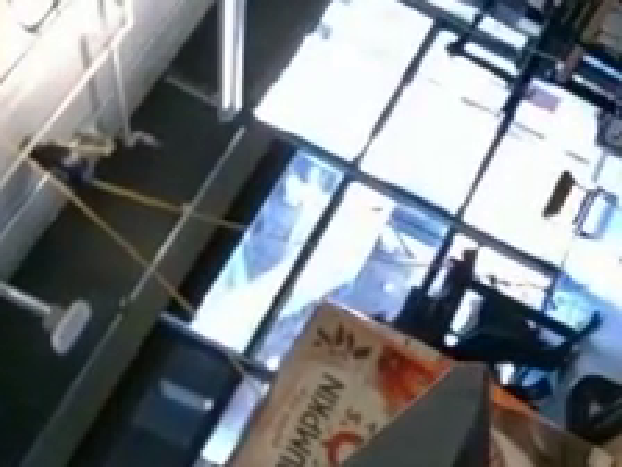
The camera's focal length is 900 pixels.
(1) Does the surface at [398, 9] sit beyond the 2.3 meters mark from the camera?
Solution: Yes.
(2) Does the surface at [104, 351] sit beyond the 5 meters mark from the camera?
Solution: No.
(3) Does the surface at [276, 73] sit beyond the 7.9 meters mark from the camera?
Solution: No.
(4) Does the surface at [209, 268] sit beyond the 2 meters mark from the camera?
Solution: Yes.
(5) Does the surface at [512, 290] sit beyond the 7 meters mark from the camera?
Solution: No.
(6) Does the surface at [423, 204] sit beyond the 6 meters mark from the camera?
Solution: No.
